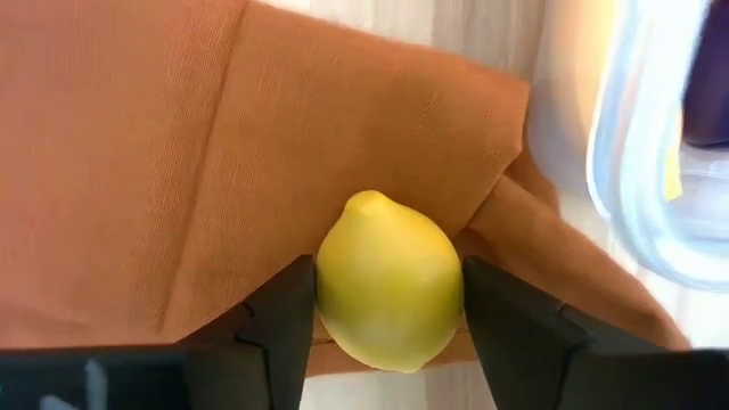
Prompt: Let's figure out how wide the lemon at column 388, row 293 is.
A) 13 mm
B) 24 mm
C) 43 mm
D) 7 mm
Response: C

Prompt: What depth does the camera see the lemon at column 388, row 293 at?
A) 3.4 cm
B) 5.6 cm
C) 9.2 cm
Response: C

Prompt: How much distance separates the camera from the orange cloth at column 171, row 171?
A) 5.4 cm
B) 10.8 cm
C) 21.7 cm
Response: B

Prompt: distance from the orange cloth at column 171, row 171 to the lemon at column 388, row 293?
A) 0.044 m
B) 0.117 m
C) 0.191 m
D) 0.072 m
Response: D

